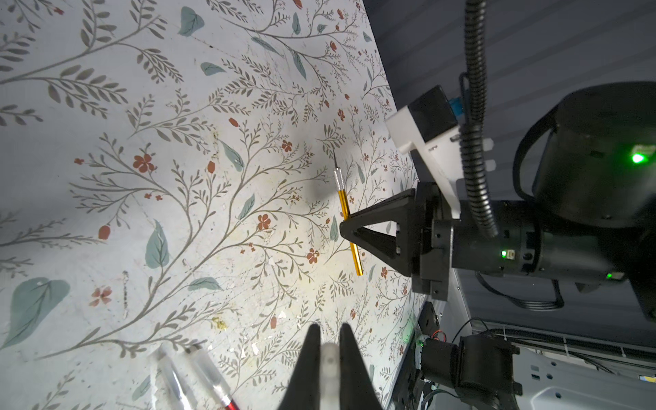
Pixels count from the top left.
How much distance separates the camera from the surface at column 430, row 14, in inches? 17.9
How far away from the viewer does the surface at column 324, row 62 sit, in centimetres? 34.1
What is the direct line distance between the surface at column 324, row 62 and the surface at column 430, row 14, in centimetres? 28.4
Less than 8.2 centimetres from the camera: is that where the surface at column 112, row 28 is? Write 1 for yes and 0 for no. 0
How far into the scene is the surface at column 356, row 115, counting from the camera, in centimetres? 38.5
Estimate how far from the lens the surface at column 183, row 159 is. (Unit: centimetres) 18.9
